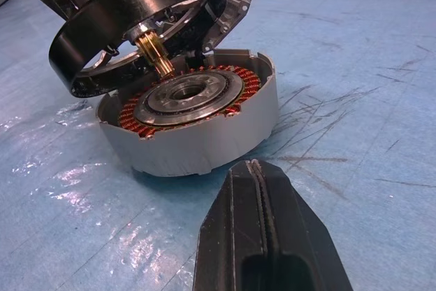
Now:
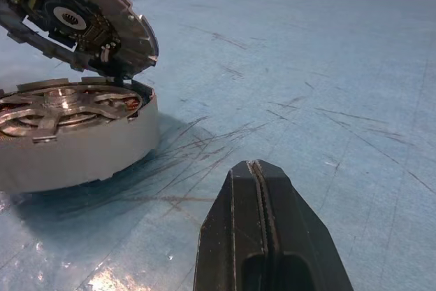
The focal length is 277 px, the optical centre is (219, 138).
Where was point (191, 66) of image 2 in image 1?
[283, 44]
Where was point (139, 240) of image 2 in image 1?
hidden
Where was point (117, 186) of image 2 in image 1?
hidden
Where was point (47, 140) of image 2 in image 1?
moved
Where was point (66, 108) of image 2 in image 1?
moved
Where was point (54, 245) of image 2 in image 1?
[180, 198]
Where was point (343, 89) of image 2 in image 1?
out of view
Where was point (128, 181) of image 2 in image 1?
hidden
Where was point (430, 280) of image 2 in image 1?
out of view
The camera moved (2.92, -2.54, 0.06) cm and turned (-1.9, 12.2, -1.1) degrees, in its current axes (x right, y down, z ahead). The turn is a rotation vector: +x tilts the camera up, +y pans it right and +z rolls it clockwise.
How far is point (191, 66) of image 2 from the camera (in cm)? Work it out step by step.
In image 1: (283, 44)
Lens distortion: small
Corrected for the turn = (283, 44) rotated by (1.9, -12.2, 1.1) degrees = (225, 37)
Disparity in x = 225 − 191 = 34 px
Pixels from centre = 225 − 219 = 6 px
Depth = (focal length × move right − pixels from centre × move ahead) ÷ disparity = (277 × 2.92 − 6 × 0.06) ÷ 34 = (808.84 − 0.36) ÷ 34 = 808.48 ÷ 34 = 23.8 cm
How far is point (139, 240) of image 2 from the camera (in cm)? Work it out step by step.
In image 1: hidden, so can't triangulate
Depth by eye ≈ 12.7 cm
